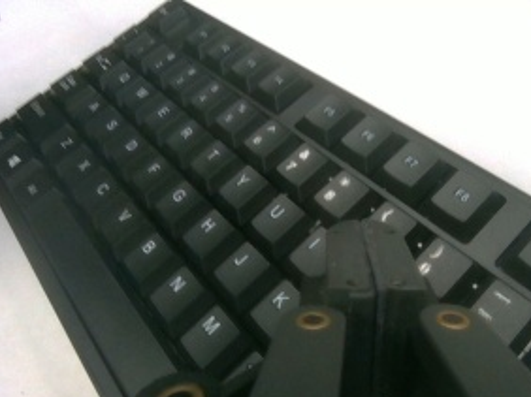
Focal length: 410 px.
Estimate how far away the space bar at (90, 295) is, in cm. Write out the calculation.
Actual size: about 1.6 cm
Edge pixels: (73, 306), (116, 279)
Size in the image = sqrt((116 - 73)^2 + (306 - 279)^2) = 51 px
Distance from the camera = focal length * actual size / size in the image = 410 * 1.6 / 51 = 12.9 cm
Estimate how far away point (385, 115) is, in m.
0.142
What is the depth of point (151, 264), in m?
0.129
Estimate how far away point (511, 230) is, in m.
0.112
